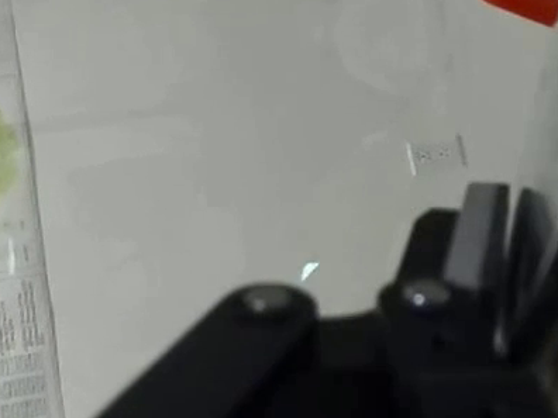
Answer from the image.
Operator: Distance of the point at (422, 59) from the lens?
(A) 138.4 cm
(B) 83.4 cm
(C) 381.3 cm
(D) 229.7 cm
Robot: D
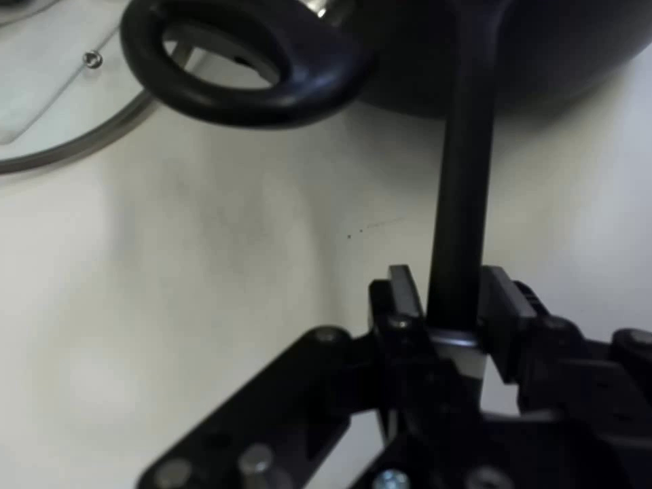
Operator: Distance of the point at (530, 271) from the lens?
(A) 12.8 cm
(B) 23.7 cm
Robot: B
